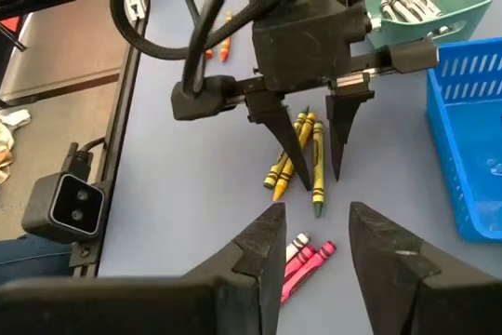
Query: Relative to the gripper's current aim, how far over and up or down is the blue tray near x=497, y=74? A rough figure will do.
Result: 6 in right; 2 in up
Query: After going 3 in forward, am I still short of the blue tray? Return a boolean.
Result: True
